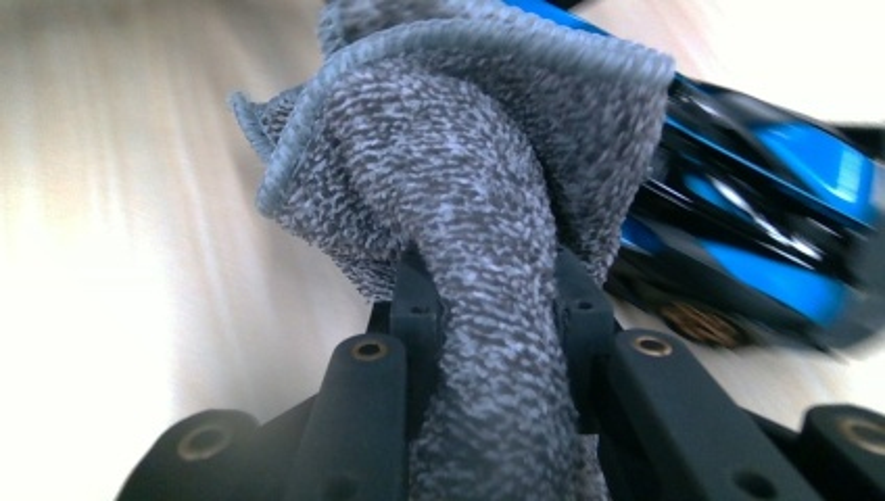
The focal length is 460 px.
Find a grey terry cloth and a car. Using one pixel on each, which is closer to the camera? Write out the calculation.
Grey terry cloth: pixel (462, 140), depth ≈ 8.3 cm
Car: pixel (754, 241), depth ≈ 11.0 cm
Comparison: 8.3 < 11.0
Answer: grey terry cloth
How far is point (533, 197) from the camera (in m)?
0.085
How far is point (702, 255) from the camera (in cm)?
10.9
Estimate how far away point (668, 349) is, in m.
0.069
